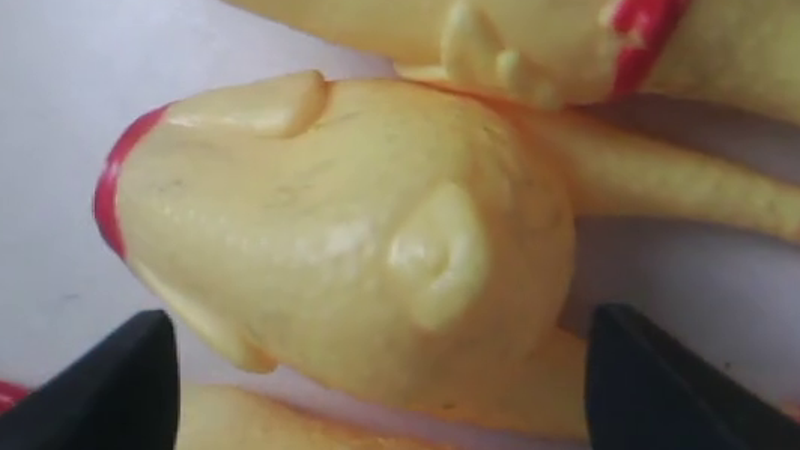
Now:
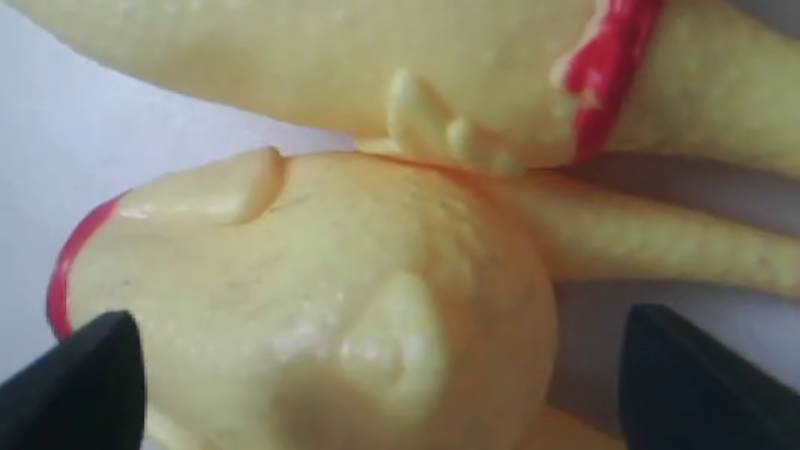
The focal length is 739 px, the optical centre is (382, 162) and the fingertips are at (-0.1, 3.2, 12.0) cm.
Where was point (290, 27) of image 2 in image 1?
out of view
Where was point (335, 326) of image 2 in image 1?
[386, 224]
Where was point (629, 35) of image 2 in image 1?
out of view
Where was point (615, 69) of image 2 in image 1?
[662, 13]
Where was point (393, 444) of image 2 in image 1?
[431, 332]
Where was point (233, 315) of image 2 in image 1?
[285, 214]
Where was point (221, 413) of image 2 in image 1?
[269, 300]
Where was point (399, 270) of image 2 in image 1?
[447, 180]
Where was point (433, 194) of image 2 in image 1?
[476, 119]
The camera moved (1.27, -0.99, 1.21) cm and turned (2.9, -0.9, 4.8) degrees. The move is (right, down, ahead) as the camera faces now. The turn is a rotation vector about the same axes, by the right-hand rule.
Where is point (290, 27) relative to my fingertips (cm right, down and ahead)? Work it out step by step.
In image 1: out of view, so can't triangulate
Estimated depth ≈ 15.5 cm
Right of the camera = (x − centre x) × depth ÷ focal length = (290 − 382) × 15.5 ÷ 739 = -1.9 cm
Down from the camera = (y − centre y) × depth ÷ focal length = (27 − 162) × 15.5 ÷ 739 = -2.8 cm
From the fingertips = (right, down, depth) − fingertips = (-1.9, -2.8, 15.5) − (-0.1, 3.2, 12.0) = (-1.8, -6.0, 3.5) cm
Would closing now pinch that exact spot? no
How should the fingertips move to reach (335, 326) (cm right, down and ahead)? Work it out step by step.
In image 1: (386, 224)
Lens distortion: small
Without the rotation = (386, 224) rotated by (-2.9, 0.9, -4.8) degrees = (404, 261)
Parallax in x = 404 − 335 = 69 px
Pixels from centre = 404 − 382 = 22 px
Depth = (focal length × move right − pixels from centre × move ahead) ÷ parallax = (739 × 1.27 − 22 × 1.21) ÷ 69 = (938.53 − 26.62) ÷ 69 = 911.91 ÷ 69 = 13.2 cm
Right of the camera = (x − centre x) × depth ÷ focal length = (335 − 382) × 13.2 ÷ 739 = -0.8 cm
Down from the camera = (y − centre y) × depth ÷ focal length = (326 − 162) × 13.2 ÷ 739 = 2.9 cm
From the fingertips = (right, down, depth) − fingertips = (-0.8, 2.9, 13.2) − (-0.1, 3.2, 12.0) = (-0.7, -0.3, 1.2) cm
Would closing now pinch that exact spot? maybe
